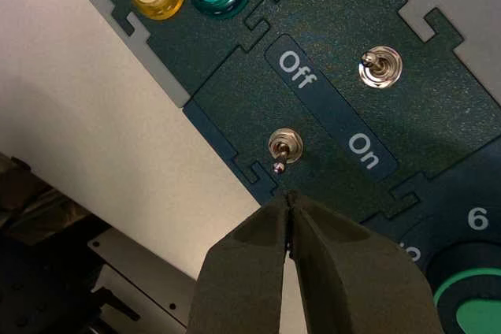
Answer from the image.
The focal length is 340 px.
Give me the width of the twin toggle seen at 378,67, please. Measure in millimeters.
About 18 mm across.
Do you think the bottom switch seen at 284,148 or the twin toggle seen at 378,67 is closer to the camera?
Should be the twin toggle.
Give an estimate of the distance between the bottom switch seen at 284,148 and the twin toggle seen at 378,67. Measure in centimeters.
That's roughly 5.6 cm.
